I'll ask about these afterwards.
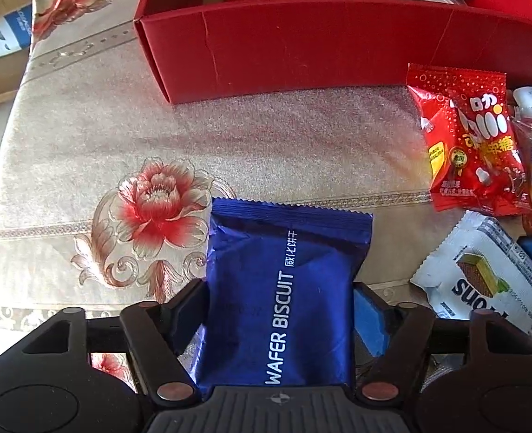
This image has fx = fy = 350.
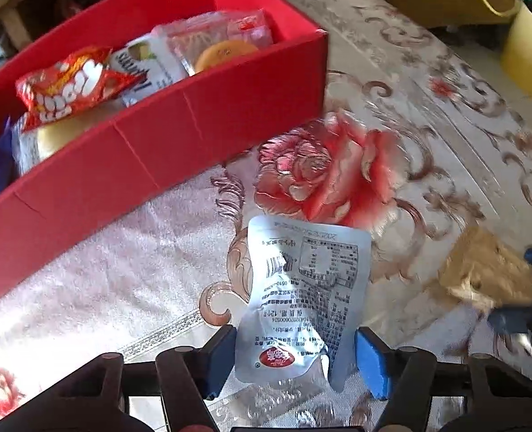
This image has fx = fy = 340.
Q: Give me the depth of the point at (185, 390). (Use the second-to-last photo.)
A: The point at (185, 390) appears at a camera distance of 6.2 centimetres.
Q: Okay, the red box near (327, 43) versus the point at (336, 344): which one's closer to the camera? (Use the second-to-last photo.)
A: Of the red box near (327, 43) and the point at (336, 344), nearest the camera position is the point at (336, 344).
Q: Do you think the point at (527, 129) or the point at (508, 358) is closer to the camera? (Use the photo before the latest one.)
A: Of the point at (527, 129) and the point at (508, 358), nearest the camera position is the point at (508, 358).
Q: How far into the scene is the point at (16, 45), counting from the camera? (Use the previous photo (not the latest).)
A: The point at (16, 45) sits 45.6 centimetres from the camera.
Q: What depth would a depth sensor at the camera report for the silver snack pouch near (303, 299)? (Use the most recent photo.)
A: The camera sees the silver snack pouch near (303, 299) at a depth of 14.4 centimetres.
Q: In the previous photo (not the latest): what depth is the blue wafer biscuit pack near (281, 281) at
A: The picture puts the blue wafer biscuit pack near (281, 281) at a depth of 14.3 centimetres.
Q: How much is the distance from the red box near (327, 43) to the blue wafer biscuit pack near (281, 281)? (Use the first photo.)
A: Measured in 3D, the distance from the red box near (327, 43) to the blue wafer biscuit pack near (281, 281) is 12.6 centimetres.
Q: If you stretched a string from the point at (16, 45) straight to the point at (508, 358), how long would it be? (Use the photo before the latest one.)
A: The distance from the point at (16, 45) to the point at (508, 358) is 73.3 centimetres.
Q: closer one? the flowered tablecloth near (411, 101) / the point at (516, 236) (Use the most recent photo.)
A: Comparing how far the flowered tablecloth near (411, 101) and the point at (516, 236) are from the camera, the nearer is the point at (516, 236).
